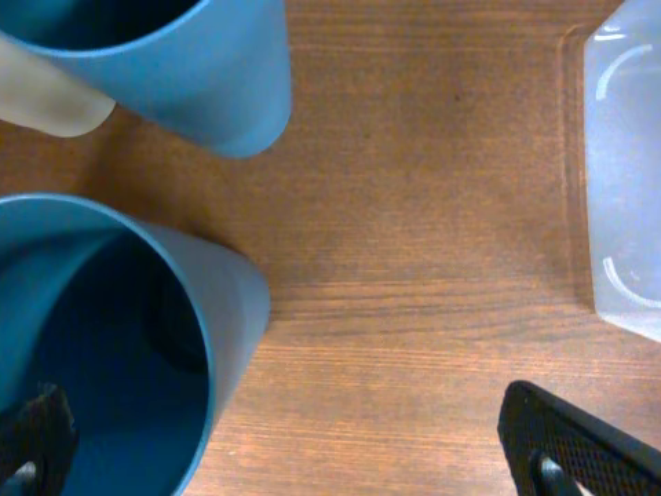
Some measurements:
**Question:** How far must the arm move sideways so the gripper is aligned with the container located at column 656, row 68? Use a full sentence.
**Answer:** Lining my fingers up with the container located at column 656, row 68 takes a sideways move of 5.8 inches to the right.

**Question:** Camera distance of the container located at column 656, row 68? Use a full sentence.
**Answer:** The camera's distance to the container located at column 656, row 68 comes out to 7.0 inches.

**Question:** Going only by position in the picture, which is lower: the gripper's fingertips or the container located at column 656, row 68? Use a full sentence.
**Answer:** The gripper's fingertips are lower in the picture.

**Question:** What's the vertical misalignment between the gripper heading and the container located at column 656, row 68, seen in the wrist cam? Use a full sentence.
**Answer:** In the wrist view, the vertical jog that puts the tool tip in line with the container located at column 656, row 68 is 2.3 inches up.

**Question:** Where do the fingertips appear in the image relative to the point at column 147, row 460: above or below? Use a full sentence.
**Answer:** In the image, the fingertips are above the point at column 147, row 460.

